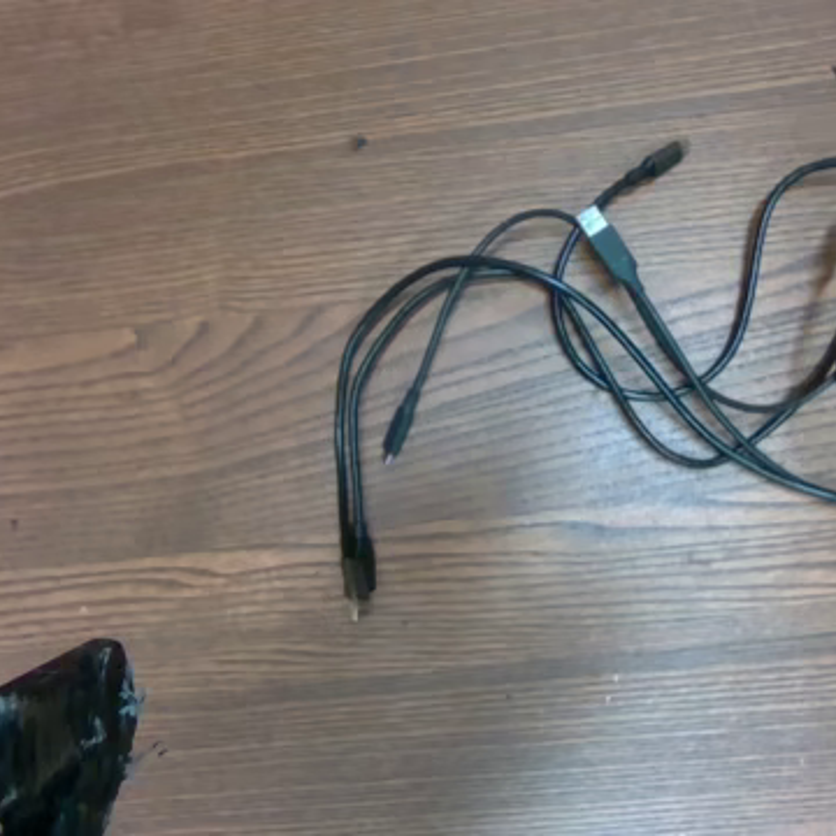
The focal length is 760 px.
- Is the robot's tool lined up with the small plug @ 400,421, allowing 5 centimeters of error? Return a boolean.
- False
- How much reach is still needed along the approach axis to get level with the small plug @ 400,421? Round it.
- 28 centimeters
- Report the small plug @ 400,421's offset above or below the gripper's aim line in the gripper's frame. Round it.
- Down by 10 centimeters
